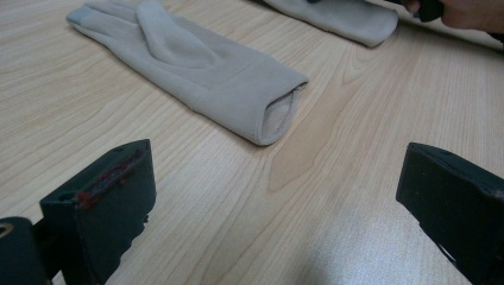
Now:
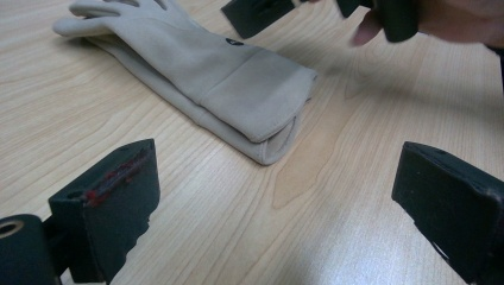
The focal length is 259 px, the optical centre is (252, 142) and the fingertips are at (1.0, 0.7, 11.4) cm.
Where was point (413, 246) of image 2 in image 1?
[413, 227]
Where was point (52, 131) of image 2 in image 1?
[46, 119]
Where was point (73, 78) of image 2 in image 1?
[67, 69]
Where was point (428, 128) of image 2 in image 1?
[428, 111]
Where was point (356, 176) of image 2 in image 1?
[354, 159]
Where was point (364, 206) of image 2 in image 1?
[362, 188]
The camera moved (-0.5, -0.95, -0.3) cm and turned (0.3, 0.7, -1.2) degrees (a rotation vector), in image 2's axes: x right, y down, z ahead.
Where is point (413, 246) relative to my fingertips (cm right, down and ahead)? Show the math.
Same point in image 1: (413, 227)
Lens distortion: small
Corrected for the turn = (413, 227) rotated by (-0.3, -0.7, 1.2) degrees = (407, 231)
Disparity in y = 231 - 246 = -15 px
Pixels from centre = 231 - 142 = 89 px
Depth = (focal length * move down - pixels from centre * move ahead) / disparity = (259 * (-0.95) - 89 * (-0.3)) / (-15) = (-246.05 - (-26.7)) / (-15) = -219.35 / (-15) = 14.6 cm
Right of the camera = (x - centre x) * depth / focal length = (413 - 252) * 14.6 / 259 = 9.1 cm
Down from the camera = (y - centre y) * depth / focal length = (246 - 142) * 14.6 / 259 = 5.9 cm
From the fingertips = (right, down, depth) - fingertips = (9.1, 5.9, 14.6) - (1.0, 0.7, 11.4) = (8.1, 5.2, 3.2) cm
If I closed now, would that point be between the fingertips? no
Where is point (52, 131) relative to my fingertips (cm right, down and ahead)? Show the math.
Same point in image 1: (46, 119)
Lens distortion: small
Corrected for the turn = (46, 119) rotated by (-0.3, -0.7, 1.2) degrees = (41, 116)
Disparity in y = 116 - 131 = -15 px
Pixels from centre = 116 - 142 = -26 px
Depth = (focal length * move down - pixels from centre * move ahead) / disparity = (259 * (-0.95) - (-26) * (-0.3)) / (-15) = (-246.05 - 7.8) / (-15) = -253.85 / (-15) = 16.9 cm
Right of the camera ≈ -13.2 cm
Down from the camera ≈ -0.8 cm
From the fingertips = (right, down, depth) - fingertips = (-13.2, -0.8, 16.9) - (1.0, 0.7, 11.4) = (-14.2, -1.5, 5.5) cm
If I closed now, would that point be between the fingertips? no
